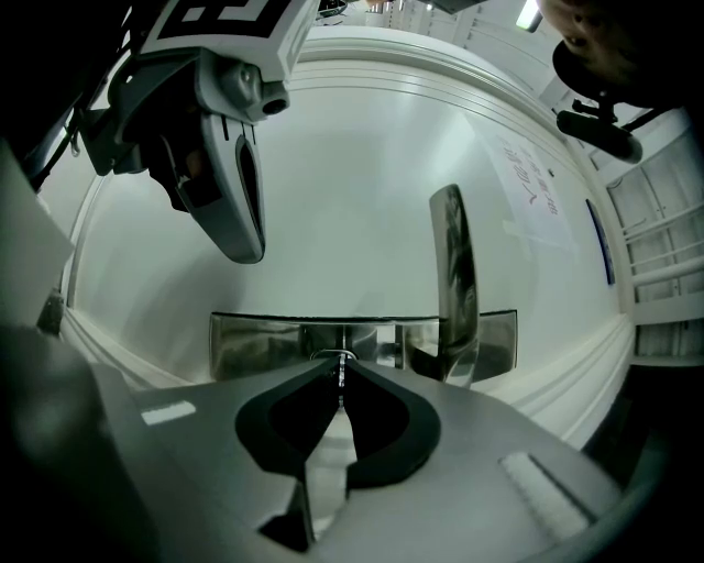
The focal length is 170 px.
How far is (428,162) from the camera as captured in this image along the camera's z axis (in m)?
0.181

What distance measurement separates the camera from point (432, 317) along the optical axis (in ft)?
0.481

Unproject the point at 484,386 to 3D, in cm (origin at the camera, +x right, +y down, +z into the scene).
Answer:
(14.4, 11.7, 12.9)

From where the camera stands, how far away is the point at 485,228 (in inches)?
6.54

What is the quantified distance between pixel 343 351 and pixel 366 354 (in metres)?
0.019

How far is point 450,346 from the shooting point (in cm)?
8.3

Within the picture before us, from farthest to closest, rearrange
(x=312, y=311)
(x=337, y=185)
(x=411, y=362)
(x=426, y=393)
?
1. (x=337, y=185)
2. (x=312, y=311)
3. (x=411, y=362)
4. (x=426, y=393)

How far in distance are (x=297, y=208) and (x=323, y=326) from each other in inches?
4.87

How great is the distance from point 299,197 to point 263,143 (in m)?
0.128

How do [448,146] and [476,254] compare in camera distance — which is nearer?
[476,254]

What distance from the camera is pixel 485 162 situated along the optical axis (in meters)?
0.188

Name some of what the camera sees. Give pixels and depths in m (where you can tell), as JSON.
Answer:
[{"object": "steel plate", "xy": [259, 342], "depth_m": 0.134}, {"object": "lever handle", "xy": [453, 280], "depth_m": 0.089}, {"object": "key", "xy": [342, 371]}]

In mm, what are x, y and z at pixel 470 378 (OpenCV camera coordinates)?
(75, 64, 81)

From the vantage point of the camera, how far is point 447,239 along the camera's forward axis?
0.312 feet

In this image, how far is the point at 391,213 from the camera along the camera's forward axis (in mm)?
166

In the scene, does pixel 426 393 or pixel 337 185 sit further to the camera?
pixel 337 185

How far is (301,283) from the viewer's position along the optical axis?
0.151 meters

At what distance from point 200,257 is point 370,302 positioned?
0.197 metres
